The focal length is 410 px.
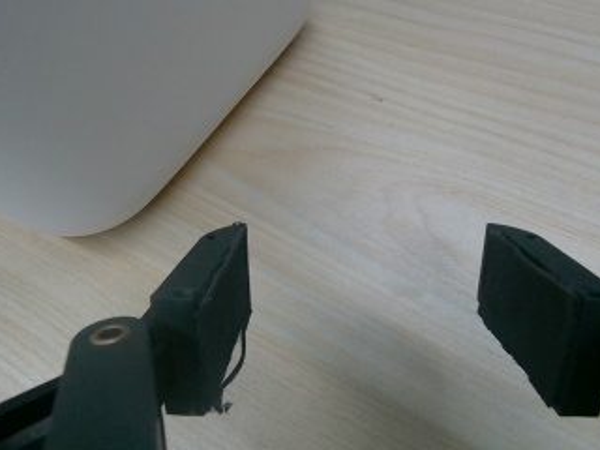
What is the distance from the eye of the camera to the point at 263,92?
189 millimetres

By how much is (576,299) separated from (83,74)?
12.0 centimetres

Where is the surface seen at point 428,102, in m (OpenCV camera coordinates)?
(0.056, -0.054, 0.174)

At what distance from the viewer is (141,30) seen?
0.117 meters

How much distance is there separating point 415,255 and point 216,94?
0.095 metres

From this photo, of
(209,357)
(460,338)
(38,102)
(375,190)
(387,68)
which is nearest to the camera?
(209,357)

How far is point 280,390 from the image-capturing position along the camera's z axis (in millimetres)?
126

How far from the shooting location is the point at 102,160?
0.410 feet

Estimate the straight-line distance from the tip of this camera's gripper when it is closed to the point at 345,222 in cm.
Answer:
4.0

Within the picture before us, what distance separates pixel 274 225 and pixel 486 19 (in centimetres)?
15.2

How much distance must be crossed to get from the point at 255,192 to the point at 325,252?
0.126 ft

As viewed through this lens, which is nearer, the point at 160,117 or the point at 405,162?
the point at 160,117

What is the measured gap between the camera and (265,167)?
0.168 metres

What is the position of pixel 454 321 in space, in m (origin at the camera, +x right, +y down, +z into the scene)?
(0.050, 0.031, 0.128)

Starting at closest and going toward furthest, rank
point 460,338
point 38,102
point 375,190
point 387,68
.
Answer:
point 38,102, point 460,338, point 375,190, point 387,68

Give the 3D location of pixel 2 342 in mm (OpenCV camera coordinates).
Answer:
(-101, 40, 145)

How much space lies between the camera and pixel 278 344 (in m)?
0.133

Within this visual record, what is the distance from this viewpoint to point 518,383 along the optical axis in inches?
4.61

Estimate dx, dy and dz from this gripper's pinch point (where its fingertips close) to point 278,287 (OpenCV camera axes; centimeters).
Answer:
(-2.4, 1.5, 3.1)

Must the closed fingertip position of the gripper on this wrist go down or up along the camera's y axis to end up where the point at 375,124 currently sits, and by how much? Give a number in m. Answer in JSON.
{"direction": "up", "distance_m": 0.049}

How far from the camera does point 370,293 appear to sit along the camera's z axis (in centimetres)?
13.7

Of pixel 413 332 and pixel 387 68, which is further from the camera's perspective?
pixel 387 68

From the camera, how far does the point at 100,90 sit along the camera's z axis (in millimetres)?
113

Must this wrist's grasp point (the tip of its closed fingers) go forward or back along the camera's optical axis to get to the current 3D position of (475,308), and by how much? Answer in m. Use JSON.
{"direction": "forward", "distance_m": 0.018}

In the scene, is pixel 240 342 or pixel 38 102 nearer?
pixel 38 102

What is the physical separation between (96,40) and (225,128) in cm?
7.7

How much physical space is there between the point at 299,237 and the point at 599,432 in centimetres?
10.4
